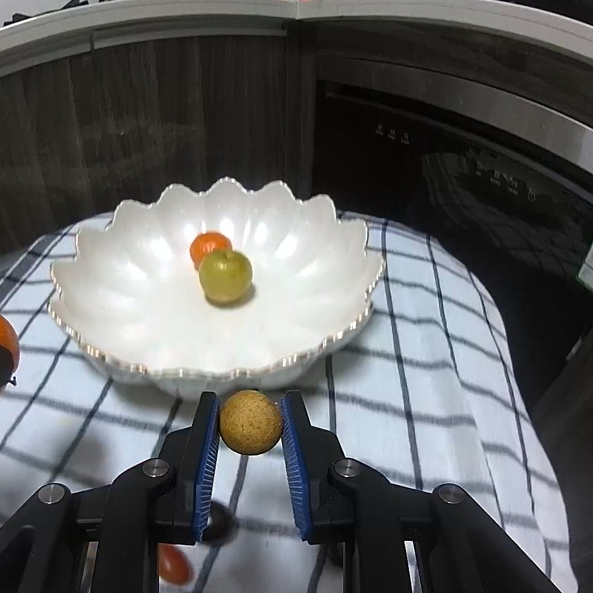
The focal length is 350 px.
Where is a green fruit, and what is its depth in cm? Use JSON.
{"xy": [224, 273], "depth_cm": 29.8}
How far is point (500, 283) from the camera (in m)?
0.40
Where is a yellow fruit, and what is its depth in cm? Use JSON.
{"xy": [249, 417], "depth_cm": 10.7}
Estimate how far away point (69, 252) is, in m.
0.41
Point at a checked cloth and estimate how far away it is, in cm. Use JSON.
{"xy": [422, 399], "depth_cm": 23.6}
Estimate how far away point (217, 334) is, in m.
0.29
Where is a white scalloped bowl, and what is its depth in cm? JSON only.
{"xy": [129, 299], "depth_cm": 32.9}
